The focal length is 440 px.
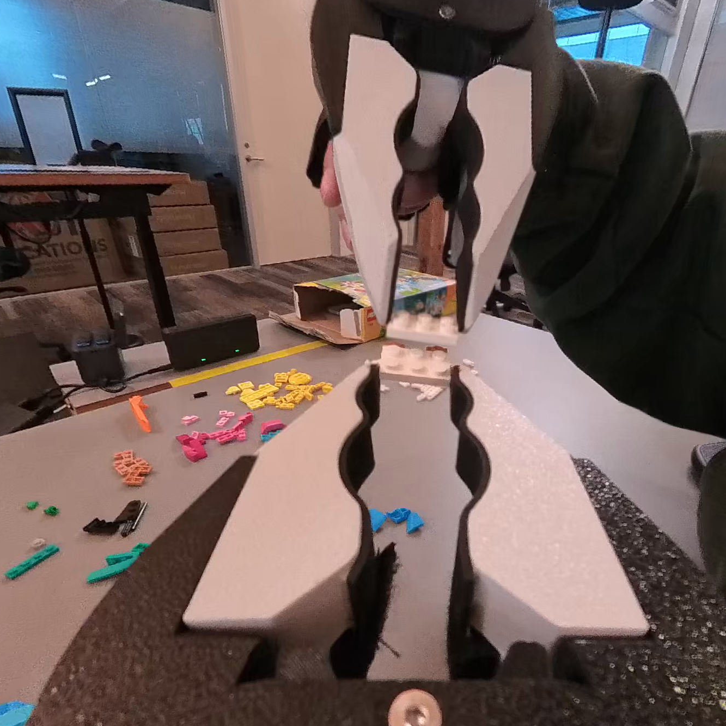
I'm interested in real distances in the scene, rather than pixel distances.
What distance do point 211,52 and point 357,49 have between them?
443.1 cm

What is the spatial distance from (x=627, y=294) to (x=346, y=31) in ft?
0.737

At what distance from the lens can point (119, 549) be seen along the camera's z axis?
34.5 centimetres

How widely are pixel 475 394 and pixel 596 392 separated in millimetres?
541

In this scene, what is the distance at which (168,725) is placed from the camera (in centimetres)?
4.7

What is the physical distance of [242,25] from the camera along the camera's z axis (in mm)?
3916

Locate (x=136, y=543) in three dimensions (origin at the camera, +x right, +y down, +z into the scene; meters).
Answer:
(-0.173, 0.144, 0.349)

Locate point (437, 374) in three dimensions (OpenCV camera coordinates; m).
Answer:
(0.026, 0.005, 0.144)

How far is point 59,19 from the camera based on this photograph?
328.2cm

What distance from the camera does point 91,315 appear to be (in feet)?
10.333

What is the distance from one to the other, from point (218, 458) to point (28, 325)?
3117 mm

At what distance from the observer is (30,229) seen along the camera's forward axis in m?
3.510

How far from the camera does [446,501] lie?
1.245 ft

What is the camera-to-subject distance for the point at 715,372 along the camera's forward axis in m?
0.274

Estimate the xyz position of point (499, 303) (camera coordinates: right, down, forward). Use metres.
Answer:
(0.932, -0.371, 2.903)

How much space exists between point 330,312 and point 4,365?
48.8cm

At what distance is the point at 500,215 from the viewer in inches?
6.09
